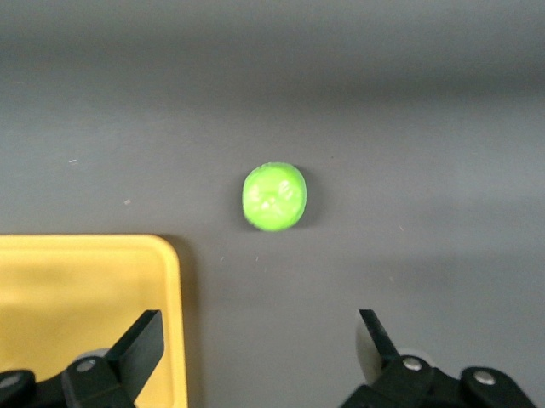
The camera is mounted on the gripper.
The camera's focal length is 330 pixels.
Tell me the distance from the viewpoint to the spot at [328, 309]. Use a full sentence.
From where the picture was taken, the spot at [328, 309] is about 40.2 centimetres away.
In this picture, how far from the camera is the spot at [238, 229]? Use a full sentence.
The distance from the camera to the spot at [238, 229] is 39.2 centimetres.
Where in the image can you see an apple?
[275, 196]
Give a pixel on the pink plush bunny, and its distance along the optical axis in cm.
I can't answer that: there isn't a pink plush bunny in the photo.
